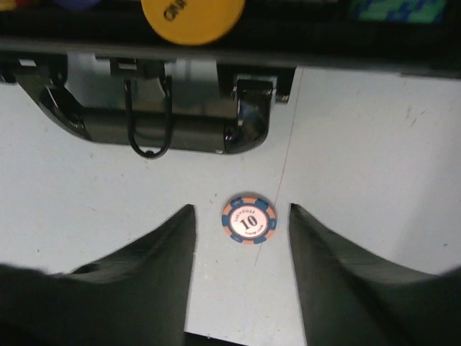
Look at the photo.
<question>How should I move, left or right, to get my gripper in line with the yellow disc @ (190, 21)?</question>
<answer>left</answer>
<question>Estimate the distance from the camera to the yellow disc @ (190, 21). (Unit: inches)</question>
<answer>5.4 in</answer>
